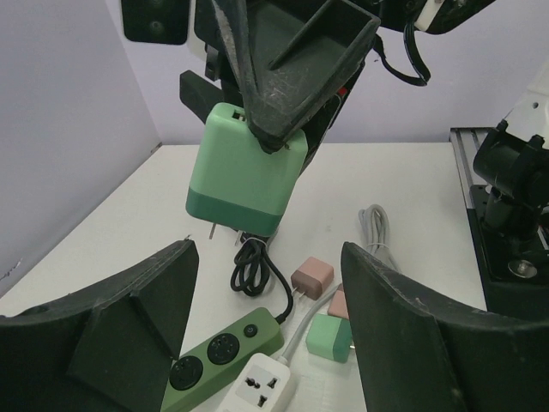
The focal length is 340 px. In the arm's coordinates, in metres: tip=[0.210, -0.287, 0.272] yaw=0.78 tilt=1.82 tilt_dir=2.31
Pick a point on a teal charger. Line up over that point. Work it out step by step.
Teal charger: at (241, 188)
Going straight down, the gripper lands at: (267, 245)
Offset right in the image ≈ -0.005 m
Offset up in the image ≈ -0.001 m
Image right, in the arm's axes = (cos(yaw), sin(yaw)) = (cos(0.78), sin(0.78)) = (0.711, 0.703)
Image up, in the arm's axes = (-sin(yaw), cos(yaw)) = (-0.703, 0.711)
Move = offset right × image right + offset up × image up = -0.005 × (0.711, 0.703) + (-0.001) × (-0.703, 0.711) = (-0.003, -0.004) m
Goal = tip + move = (0.210, -0.287) + (-0.003, -0.004) = (0.207, -0.291) m
Distance to move = √((-0.003)² + (-0.004)²) = 0.005 m
Lined up before the move (within 0.02 m)? 0.005 < 0.02, so yes
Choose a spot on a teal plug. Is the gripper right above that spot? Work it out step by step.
Teal plug: at (328, 341)
Going straight down, the gripper lands at: (267, 245)
Offset right in the image ≈ 0.021 m
Offset up in the image ≈ 0.094 m (measured parallel to the ground, though from here the point appears below the landing spot)
Image right, in the arm's axes = (cos(yaw), sin(yaw)) = (cos(0.78), sin(0.78)) = (0.711, 0.703)
Image up, in the arm's axes = (-sin(yaw), cos(yaw)) = (-0.703, 0.711)
Move = offset right × image right + offset up × image up = 0.021 × (0.711, 0.703) + 0.094 × (-0.703, 0.711) = (-0.051, 0.082) m
Goal = tip + move = (0.210, -0.287) + (-0.051, 0.082) = (0.159, -0.205) m
Distance to move = √((-0.051)² + 0.082²) = 0.097 m
Lined up (within 0.02 m)? 0.097 ≥ 0.02, so no
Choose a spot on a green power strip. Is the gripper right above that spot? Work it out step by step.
Green power strip: at (214, 364)
Going straight down, the gripper lands at: (267, 245)
Offset right in the image ≈ -0.102 m
Offset up in the image ≈ 0.076 m (measured parallel to the ground, though from here the point appears below the landing spot)
Image right, in the arm's axes = (cos(yaw), sin(yaw)) = (cos(0.78), sin(0.78)) = (0.711, 0.703)
Image up, in the arm's axes = (-sin(yaw), cos(yaw)) = (-0.703, 0.711)
Move = offset right × image right + offset up × image up = -0.102 × (0.711, 0.703) + 0.076 × (-0.703, 0.711) = (-0.126, -0.018) m
Goal = tip + move = (0.210, -0.287) + (-0.126, -0.018) = (0.084, -0.305) m
Distance to move = √((-0.126)² + (-0.018)²) = 0.127 m
Lined up (within 0.02 m)? 0.127 ≥ 0.02, so no
